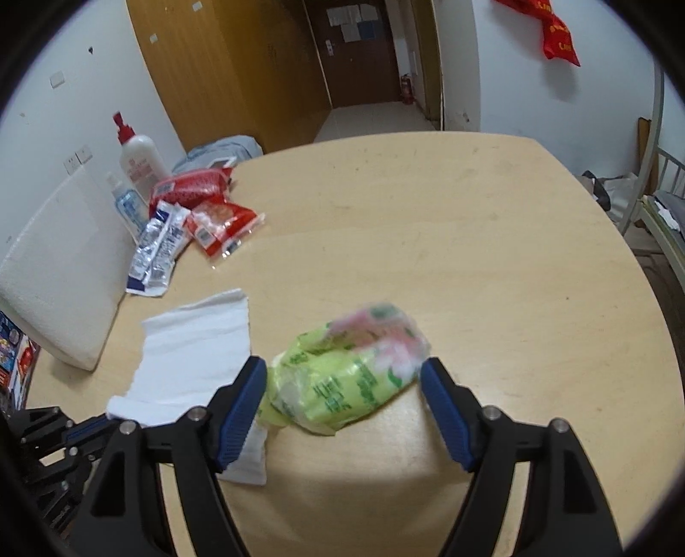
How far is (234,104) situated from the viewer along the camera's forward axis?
1166 millimetres

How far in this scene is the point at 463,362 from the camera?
13.2 centimetres

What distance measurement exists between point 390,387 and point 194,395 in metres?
0.13

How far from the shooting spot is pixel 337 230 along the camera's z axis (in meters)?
0.22

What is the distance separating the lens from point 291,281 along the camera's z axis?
19.4 centimetres

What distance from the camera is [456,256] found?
178mm

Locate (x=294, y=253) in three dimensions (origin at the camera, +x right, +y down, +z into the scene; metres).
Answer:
(-0.040, -0.031, 0.213)

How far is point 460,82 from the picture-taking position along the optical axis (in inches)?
44.14

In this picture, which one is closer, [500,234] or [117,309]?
[500,234]

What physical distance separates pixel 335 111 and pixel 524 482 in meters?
4.03

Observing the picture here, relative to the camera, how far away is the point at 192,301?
0.21m

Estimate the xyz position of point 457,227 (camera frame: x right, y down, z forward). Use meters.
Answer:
(0.093, -0.052, 0.195)

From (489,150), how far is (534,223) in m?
0.15

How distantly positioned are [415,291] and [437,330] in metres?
0.03

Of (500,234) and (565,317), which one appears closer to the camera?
(565,317)

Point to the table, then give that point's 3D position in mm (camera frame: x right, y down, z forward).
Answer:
[471,240], at (100, -40, 184)

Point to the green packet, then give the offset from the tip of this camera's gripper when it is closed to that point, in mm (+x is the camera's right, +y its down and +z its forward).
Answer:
[347,369], offset (1, -1, -13)

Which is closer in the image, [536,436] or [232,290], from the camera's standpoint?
[536,436]

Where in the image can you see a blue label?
[129, 206]

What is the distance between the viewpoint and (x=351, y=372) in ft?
0.38
